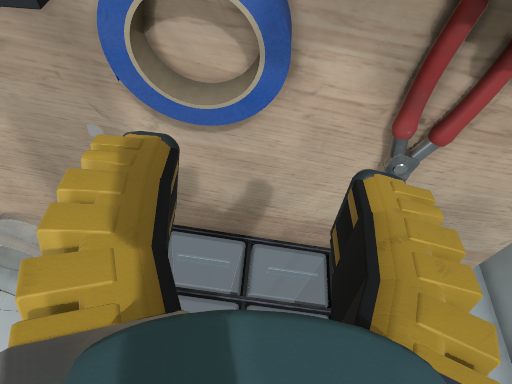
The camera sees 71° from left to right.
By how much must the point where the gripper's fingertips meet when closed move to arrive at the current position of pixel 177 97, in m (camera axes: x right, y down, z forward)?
(-0.054, -0.068, 0.121)

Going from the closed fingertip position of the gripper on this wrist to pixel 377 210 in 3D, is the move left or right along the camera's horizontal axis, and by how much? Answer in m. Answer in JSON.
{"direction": "right", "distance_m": 0.033}

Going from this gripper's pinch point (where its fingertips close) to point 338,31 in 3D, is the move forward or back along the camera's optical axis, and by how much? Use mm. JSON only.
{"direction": "forward", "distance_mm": 101}

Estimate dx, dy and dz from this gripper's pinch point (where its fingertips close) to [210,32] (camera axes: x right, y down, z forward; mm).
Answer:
(-30, -106, 108)

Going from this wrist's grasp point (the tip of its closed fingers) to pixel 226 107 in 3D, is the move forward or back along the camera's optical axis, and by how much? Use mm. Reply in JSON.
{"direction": "forward", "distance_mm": 122}

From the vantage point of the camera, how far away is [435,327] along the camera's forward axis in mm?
69

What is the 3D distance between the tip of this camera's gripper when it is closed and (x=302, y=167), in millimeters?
206

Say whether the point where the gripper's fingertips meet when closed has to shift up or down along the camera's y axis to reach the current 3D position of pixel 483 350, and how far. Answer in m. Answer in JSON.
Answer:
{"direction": "down", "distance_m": 0.025}

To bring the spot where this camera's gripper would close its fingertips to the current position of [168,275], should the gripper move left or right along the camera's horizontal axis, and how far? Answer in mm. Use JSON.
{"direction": "left", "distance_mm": 19}

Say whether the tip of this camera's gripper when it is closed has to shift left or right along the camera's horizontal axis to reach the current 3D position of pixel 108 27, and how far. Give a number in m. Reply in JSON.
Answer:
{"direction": "left", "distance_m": 0.085}

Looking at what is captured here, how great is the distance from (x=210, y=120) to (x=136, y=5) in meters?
0.084

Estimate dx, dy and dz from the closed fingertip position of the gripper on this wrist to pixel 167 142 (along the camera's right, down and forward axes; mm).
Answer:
(-29, -20, -8)

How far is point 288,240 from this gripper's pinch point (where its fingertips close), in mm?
310

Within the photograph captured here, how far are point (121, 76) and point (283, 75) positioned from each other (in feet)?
0.337

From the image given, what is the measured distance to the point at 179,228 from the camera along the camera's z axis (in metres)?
0.411

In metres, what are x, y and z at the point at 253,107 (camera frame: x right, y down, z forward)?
(-0.002, -0.056, 0.239)

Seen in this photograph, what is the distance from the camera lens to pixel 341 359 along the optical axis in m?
0.042

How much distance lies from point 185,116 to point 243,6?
0.088m

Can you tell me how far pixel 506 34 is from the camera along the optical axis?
0.696 ft

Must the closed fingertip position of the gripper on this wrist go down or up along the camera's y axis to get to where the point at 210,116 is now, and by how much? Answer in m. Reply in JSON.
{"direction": "up", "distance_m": 0.057}
